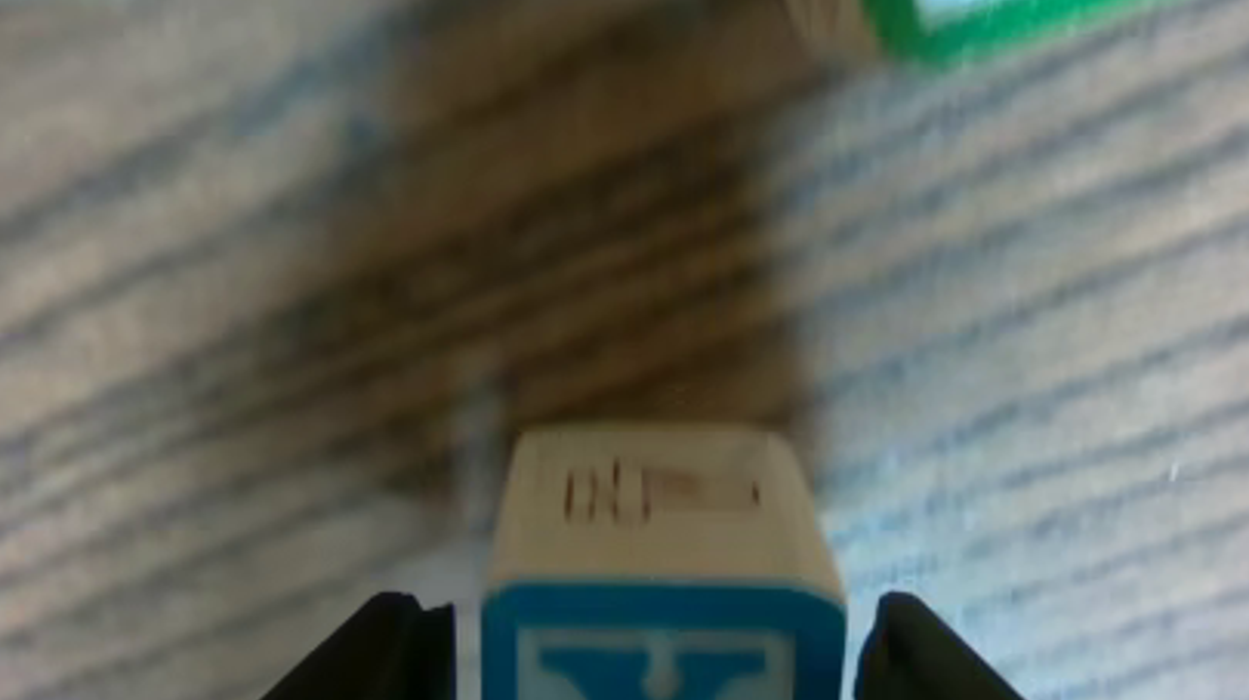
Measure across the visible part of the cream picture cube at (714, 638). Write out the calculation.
Physical size ≈ 2.9 cm
Opposite edges: (482, 638), (843, 638)
Size in pixels = 843 - 482 = 361 px
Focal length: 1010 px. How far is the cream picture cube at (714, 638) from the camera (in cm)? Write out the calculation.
Distance from the camera = focal length * physical size / size in pixels = 1010 * 2.9 / 361 = 8.1 cm
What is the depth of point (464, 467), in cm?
10.9
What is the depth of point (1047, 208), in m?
0.100
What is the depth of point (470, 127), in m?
0.098
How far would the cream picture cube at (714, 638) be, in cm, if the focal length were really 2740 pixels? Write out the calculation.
Distance from the camera = focal length * physical size / size in pixels = 2740 * 2.9 / 361 = 22.0 cm
